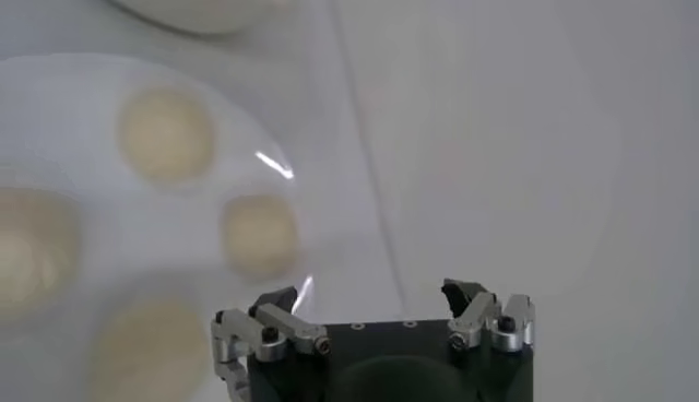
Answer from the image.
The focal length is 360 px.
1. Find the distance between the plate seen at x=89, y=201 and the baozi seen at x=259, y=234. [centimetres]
15.9 cm.
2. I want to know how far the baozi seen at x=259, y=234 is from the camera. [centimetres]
39.3 cm.
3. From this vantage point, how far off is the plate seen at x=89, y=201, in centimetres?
27.8 cm.
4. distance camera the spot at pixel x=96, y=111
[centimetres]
29.2 cm.
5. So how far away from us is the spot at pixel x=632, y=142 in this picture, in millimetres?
356 mm.
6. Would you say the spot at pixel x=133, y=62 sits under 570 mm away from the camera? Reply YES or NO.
YES.
